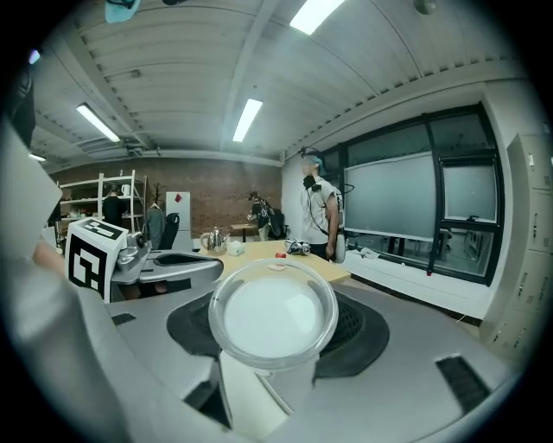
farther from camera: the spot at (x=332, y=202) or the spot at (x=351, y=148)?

The spot at (x=351, y=148) is more distant.

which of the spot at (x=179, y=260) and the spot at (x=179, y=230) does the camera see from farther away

The spot at (x=179, y=230), I'd say.

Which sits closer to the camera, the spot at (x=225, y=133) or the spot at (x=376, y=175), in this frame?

Looks like the spot at (x=376, y=175).

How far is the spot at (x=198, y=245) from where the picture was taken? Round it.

Its depth is about 3.1 m.

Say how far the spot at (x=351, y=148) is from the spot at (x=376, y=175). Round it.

About 0.8 m, straight-line.

